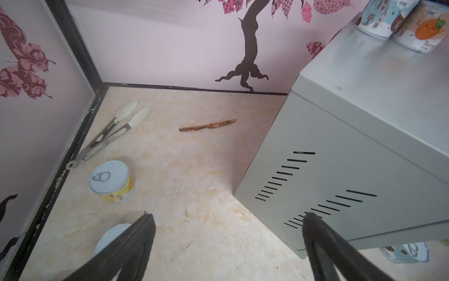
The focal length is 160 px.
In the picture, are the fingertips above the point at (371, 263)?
yes
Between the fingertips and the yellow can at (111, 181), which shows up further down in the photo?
the fingertips
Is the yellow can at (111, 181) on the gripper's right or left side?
left
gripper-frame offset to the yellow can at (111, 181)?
left by 24.9 cm, down by 15.3 cm, forward by 20.5 cm
